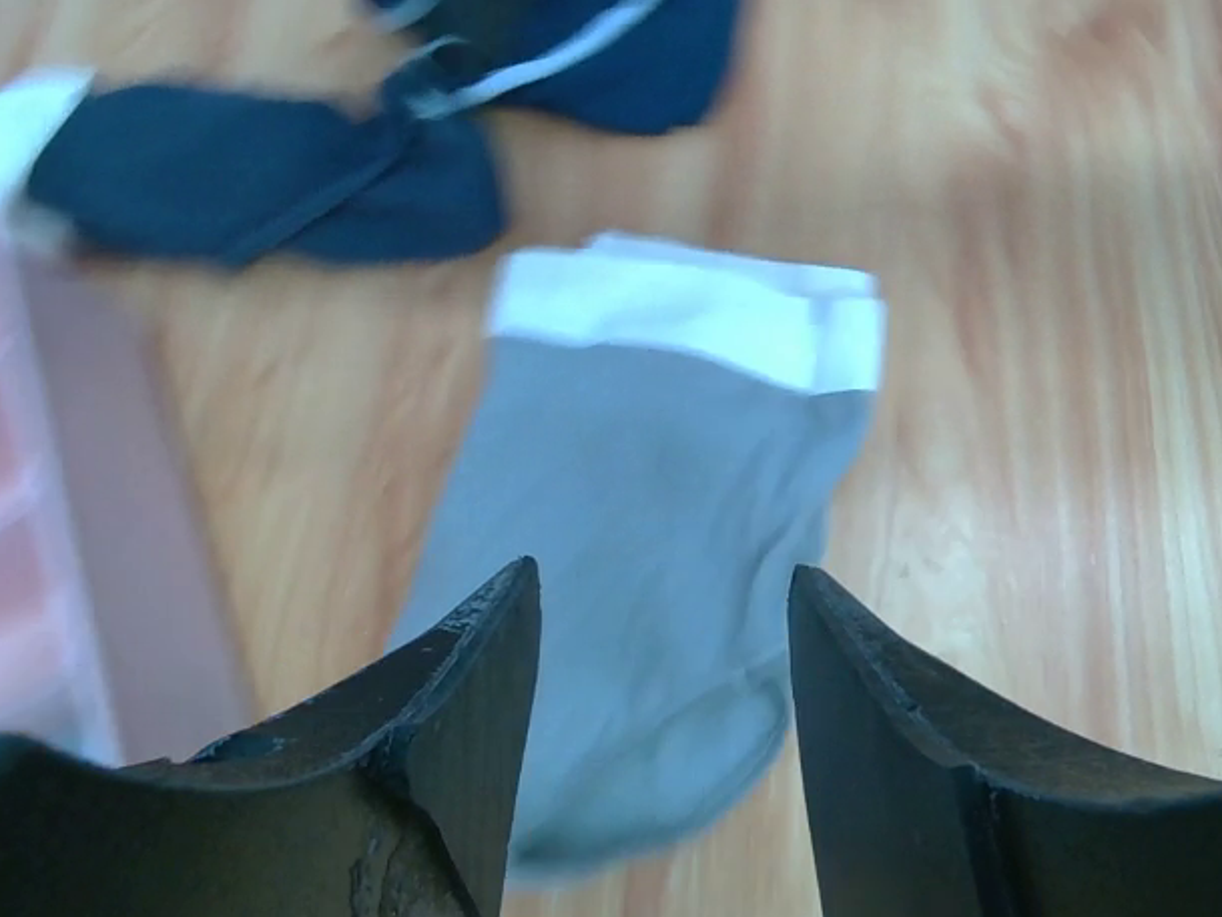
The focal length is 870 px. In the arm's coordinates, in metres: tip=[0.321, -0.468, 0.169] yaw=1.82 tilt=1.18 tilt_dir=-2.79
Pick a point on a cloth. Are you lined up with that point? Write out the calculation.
Cloth: at (671, 422)
Going straight down, the gripper lands at: (759, 650)
Offset right in the image: about -0.026 m
Offset up in the image: about 0.073 m
Image right, in the arm's axes = (cos(yaw), sin(yaw)) = (cos(1.82), sin(1.82)) = (-0.247, 0.969)
Image up, in the arm's axes = (-sin(yaw), cos(yaw)) = (-0.969, -0.247)
Move = offset right * image right + offset up * image up = -0.026 * (-0.247, 0.969) + 0.073 * (-0.969, -0.247) = (-0.064, -0.043) m
New position = tip + move = (0.321, -0.468) + (-0.064, -0.043) = (0.257, -0.511) m
Distance to move = sqrt((-0.064)^2 + (-0.043)^2) = 0.077 m
Lined up (within 0.02 m)? 0.077 >= 0.02, so no
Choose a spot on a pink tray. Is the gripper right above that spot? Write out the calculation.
Pink tray: at (15, 602)
Going straight down, the gripper lands at: (759, 650)
Offset right in the image: about -0.286 m
Offset up in the image: about 0.018 m
Image right, in the arm's axes = (cos(yaw), sin(yaw)) = (cos(1.82), sin(1.82)) = (-0.247, 0.969)
Image up, in the arm's axes = (-sin(yaw), cos(yaw)) = (-0.969, -0.247)
Move = offset right * image right + offset up * image up = -0.286 * (-0.247, 0.969) + 0.018 * (-0.969, -0.247) = (0.053, -0.282) m
New position = tip + move = (0.321, -0.468) + (0.053, -0.282) = (0.374, -0.750) m
Distance to move = sqrt(0.053^2 + (-0.282)^2) = 0.287 m
Lined up (within 0.02 m)? 0.287 >= 0.02, so no
